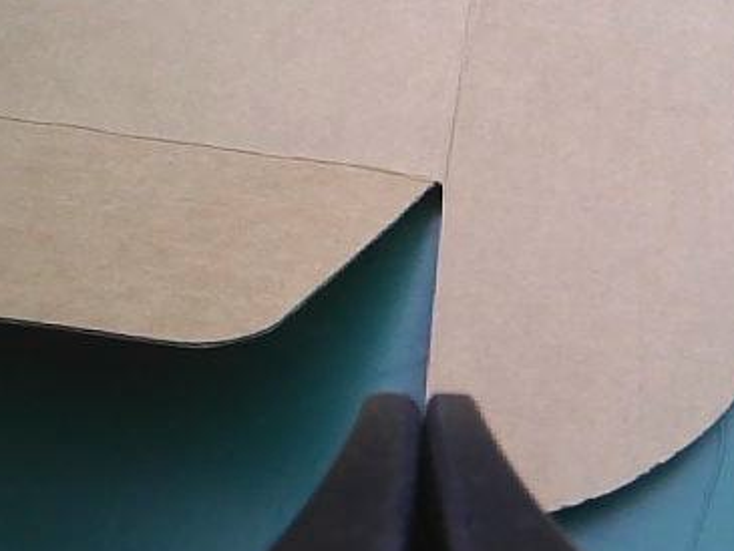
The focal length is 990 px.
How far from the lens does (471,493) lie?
95mm

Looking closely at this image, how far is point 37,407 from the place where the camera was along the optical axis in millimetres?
257

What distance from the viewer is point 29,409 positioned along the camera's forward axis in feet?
0.841

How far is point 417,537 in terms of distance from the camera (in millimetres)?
99

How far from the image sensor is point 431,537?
97 millimetres

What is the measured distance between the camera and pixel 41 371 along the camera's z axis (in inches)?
10.27

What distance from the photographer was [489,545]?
86 millimetres
